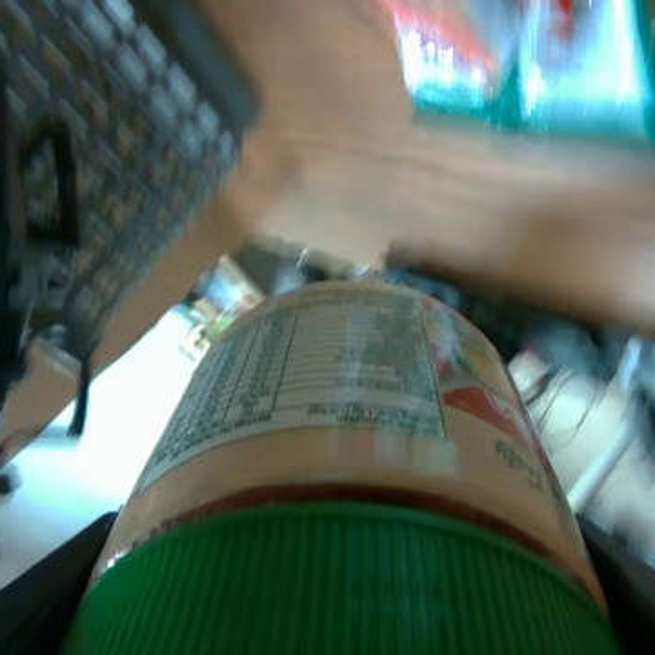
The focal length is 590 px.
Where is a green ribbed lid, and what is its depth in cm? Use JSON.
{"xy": [339, 579], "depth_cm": 5.6}
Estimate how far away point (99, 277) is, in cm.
49.5
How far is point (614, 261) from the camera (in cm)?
36.0
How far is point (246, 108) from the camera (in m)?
0.533
